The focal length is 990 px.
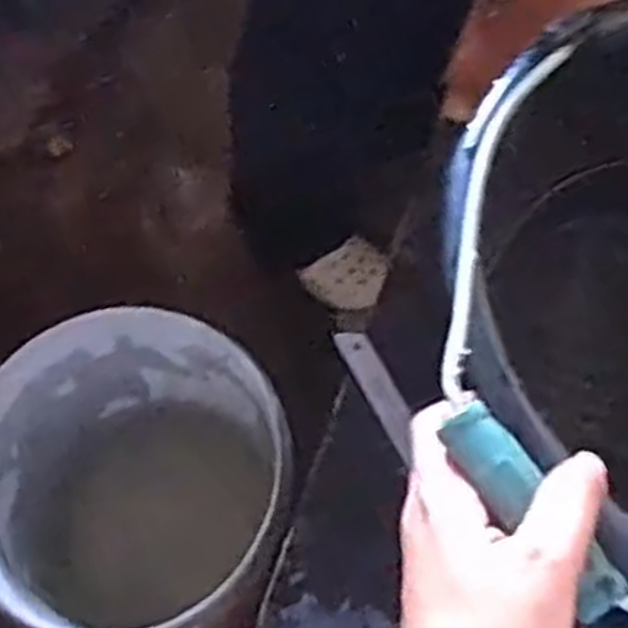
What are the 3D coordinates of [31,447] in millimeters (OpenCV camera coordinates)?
(-313, 146, 1109)

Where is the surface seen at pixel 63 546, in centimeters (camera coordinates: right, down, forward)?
(-28.1, 25.8, 113.3)

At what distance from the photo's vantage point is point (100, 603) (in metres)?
1.152

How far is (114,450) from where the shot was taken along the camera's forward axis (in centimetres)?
116.7

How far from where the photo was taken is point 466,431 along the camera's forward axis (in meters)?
0.337

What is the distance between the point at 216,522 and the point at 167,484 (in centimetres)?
7.8

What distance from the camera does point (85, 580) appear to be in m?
1.142

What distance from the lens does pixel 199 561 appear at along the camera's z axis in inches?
47.65

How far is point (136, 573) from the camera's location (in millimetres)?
1177

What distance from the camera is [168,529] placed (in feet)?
3.931

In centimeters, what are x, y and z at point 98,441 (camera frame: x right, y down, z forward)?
(-24.9, 14.5, 115.8)

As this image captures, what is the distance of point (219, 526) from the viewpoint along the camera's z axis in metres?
1.221

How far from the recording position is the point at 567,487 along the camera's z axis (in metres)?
0.327
